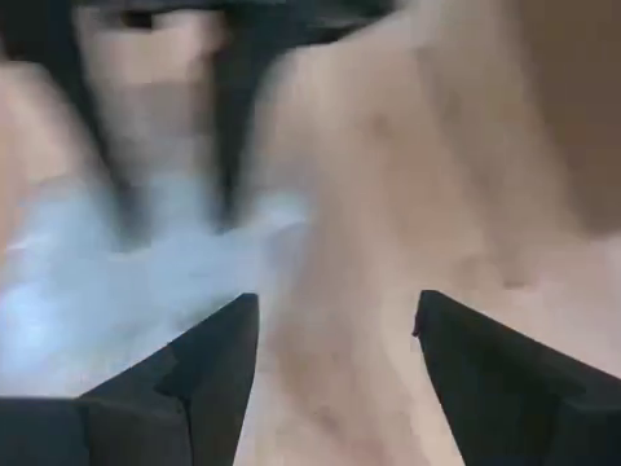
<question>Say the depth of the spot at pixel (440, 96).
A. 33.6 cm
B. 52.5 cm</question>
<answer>A</answer>
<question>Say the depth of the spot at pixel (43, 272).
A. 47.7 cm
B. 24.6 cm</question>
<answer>B</answer>
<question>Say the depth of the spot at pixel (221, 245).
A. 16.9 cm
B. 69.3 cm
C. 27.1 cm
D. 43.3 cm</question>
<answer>C</answer>
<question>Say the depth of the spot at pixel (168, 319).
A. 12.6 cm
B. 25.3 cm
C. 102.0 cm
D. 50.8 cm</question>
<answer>B</answer>
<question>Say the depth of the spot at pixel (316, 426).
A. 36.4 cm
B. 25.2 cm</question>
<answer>B</answer>
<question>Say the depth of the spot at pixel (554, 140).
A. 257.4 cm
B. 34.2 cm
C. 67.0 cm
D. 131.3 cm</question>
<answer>B</answer>
